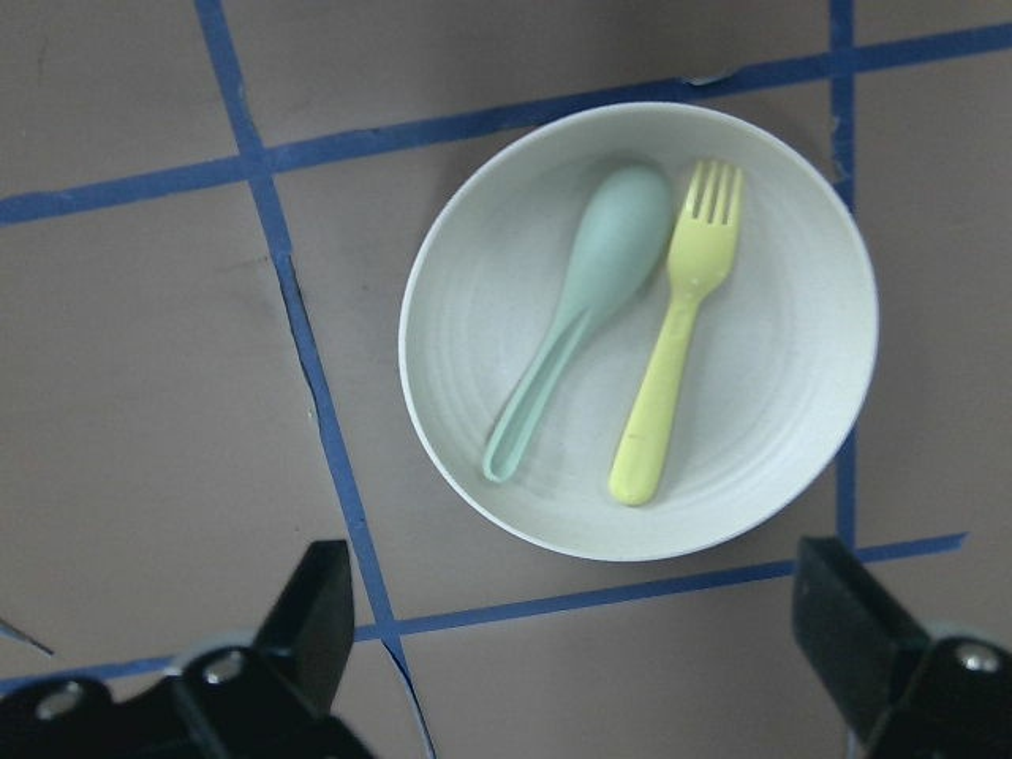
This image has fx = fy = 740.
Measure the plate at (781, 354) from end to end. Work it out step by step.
Actual span ~ 19.6 cm
Endpoints: (399, 332), (876, 332)
Span in pixels = 876 - 399 = 477 px
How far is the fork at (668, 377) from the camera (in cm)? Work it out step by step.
Actual span ~ 15.6 cm
Endpoints: (635, 505), (725, 162)
Span in pixels = sqrt((725 - 635)**2 + (505 - 162)**2) = 355 px
Depth = focal length * actual span / span in pixels = 740 * 15.6 / 355 = 32.5 cm
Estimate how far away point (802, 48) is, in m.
0.292
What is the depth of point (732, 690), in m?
0.410
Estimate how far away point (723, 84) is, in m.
0.296
